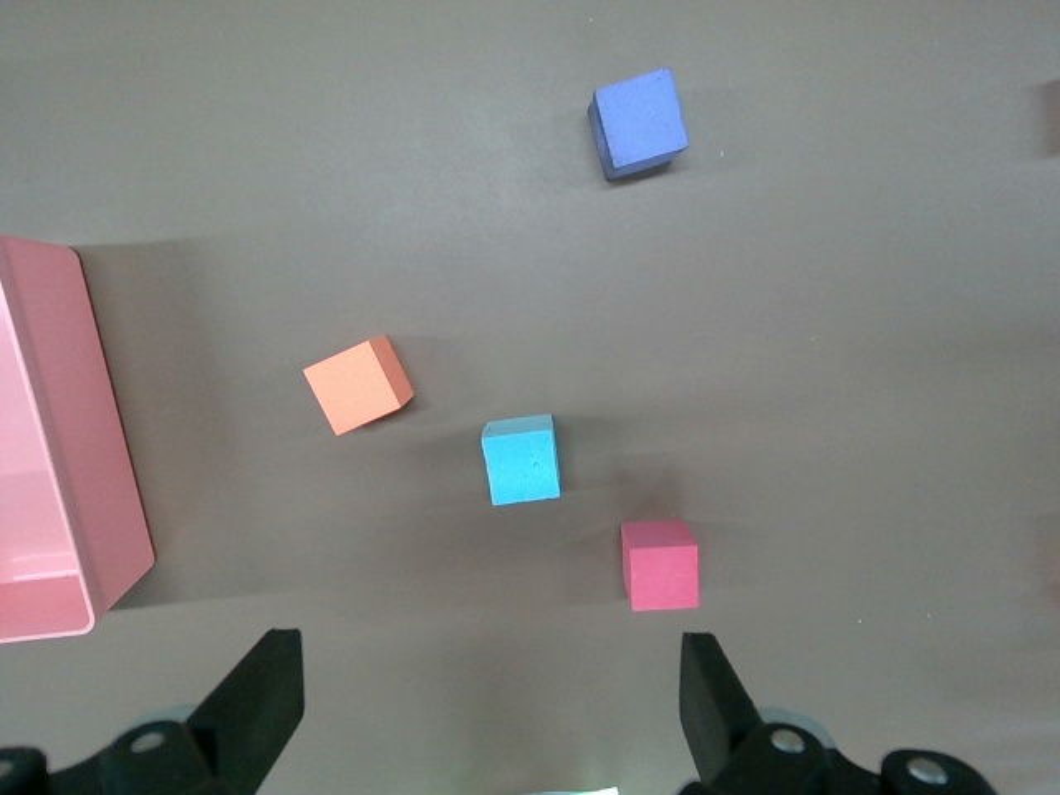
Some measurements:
1 in: is the blue block @ (520,461) wider than that?
Answer:
Yes
Determine the physical width of the red block @ (658,565). In inches, please. Reply in plain English.
Answer:
It's about 2.6 in across.
Between the orange block @ (358,386) and the purple block @ (638,123), what's the distance? In inches, please. Reply in plain English.
Answer:
11.7 in
Tell me the distance from the viewpoint to the red block @ (658,565). In inches, please. Reply in plain English.
Answer:
The depth is 21.7 in.
